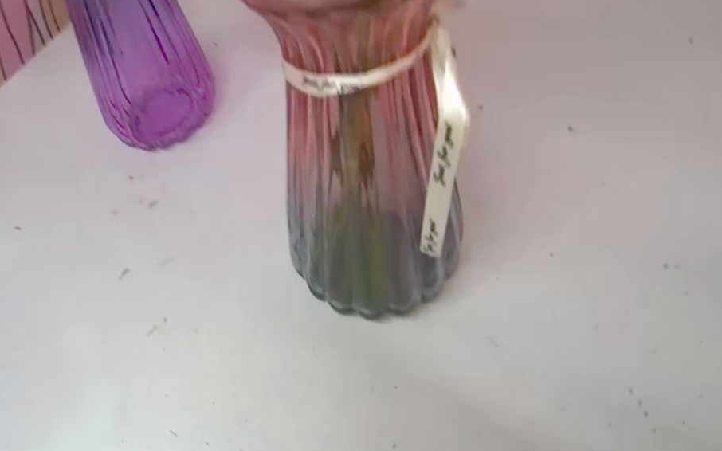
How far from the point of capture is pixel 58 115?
49.2 centimetres

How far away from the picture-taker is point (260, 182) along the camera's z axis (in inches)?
16.50

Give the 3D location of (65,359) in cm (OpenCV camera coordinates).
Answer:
(-20.6, 9.0, 33.6)

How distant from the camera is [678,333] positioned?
1.116ft

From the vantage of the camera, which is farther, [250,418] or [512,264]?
[512,264]

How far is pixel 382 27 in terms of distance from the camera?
0.663 feet

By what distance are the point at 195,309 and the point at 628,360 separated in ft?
0.802

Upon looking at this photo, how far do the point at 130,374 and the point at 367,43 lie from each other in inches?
9.90

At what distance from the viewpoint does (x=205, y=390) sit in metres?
0.323

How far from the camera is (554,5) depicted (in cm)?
51.0

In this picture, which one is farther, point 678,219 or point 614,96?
point 614,96

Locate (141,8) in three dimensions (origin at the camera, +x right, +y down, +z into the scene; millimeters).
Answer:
(-162, -152, 366)

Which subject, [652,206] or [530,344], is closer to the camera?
[530,344]

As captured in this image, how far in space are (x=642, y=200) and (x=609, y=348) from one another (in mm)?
99

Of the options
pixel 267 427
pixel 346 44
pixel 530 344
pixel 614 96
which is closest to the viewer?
pixel 346 44

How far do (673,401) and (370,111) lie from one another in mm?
207

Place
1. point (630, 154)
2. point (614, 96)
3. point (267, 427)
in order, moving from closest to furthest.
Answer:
1. point (267, 427)
2. point (630, 154)
3. point (614, 96)

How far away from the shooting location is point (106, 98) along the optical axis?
0.407 metres

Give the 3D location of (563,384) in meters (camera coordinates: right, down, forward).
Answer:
(0.097, 0.077, 0.324)

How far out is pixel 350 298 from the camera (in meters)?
0.323

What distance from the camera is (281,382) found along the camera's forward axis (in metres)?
0.327

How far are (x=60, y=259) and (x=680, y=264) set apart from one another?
1.334 ft
